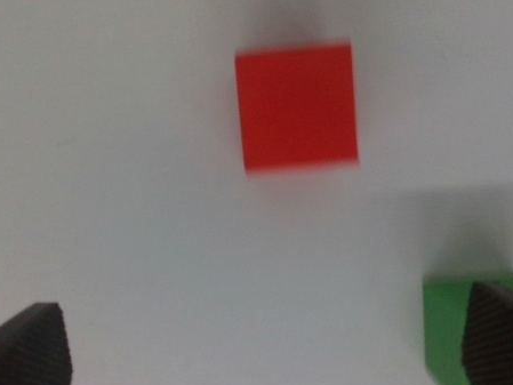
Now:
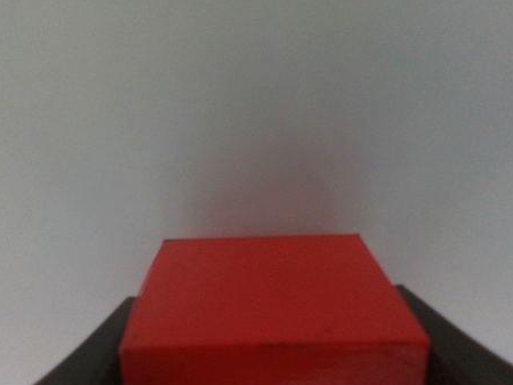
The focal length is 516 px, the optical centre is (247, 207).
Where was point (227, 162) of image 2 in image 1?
[247, 49]
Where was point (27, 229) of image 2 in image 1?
[144, 95]
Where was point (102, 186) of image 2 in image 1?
[183, 67]
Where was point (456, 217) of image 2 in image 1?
[371, 70]
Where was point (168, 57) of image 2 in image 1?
out of view
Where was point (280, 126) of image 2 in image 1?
[273, 27]
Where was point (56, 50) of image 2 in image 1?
out of view
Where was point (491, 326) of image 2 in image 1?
[401, 134]
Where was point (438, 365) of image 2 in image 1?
on the gripper
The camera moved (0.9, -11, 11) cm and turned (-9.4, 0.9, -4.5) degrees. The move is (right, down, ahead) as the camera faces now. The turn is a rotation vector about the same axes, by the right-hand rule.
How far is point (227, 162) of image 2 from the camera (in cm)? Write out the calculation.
In image 1: (247, 49)
Lens distortion: small
Corrected for the turn = (247, 49) rotated by (9.4, -0.9, 4.5) degrees = (255, -49)
Disparity in y = -49 − 162 = -211 px
Pixels from centre = -49 − 207 = -256 px
Depth = (focal length × move down − pixels from centre × move ahead) / disparity = (516 × (-11) − (-256) × 11) / (-211) = (-5676 − (-2816)) / (-211) = -2860 / (-211) = 13.6 cm
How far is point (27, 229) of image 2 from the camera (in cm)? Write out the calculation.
In image 1: (144, 95)
Lens distortion: small
Corrected for the turn = (144, 95) rotated by (9.4, -0.9, 4.5) degrees = (143, -7)
Disparity in y = -7 − 229 = -236 px
Pixels from centre = -7 − 207 = -214 px
Depth = (focal length × move down − pixels from centre × move ahead) / disparity = (516 × (-11) − (-214) × 11) / (-236) = (-5676 − (-2354)) / (-236) = -3322 / (-236) = 14.1 cm
